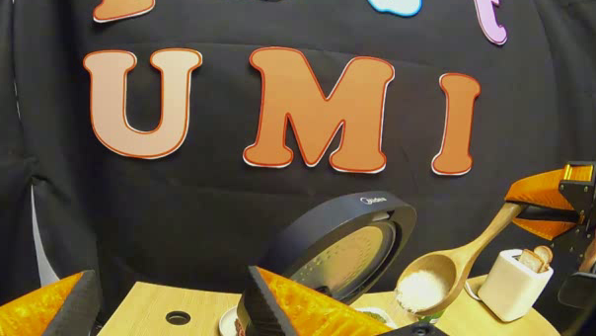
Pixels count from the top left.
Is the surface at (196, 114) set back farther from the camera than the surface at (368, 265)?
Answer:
Yes
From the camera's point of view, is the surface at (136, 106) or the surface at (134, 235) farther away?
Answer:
surface at (134, 235)
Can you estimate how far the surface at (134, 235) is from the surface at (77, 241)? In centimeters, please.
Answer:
24.9
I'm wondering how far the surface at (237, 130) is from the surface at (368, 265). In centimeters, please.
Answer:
47.5
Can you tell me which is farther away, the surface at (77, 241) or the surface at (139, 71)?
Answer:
surface at (77, 241)
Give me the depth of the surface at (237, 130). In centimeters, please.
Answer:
75.3
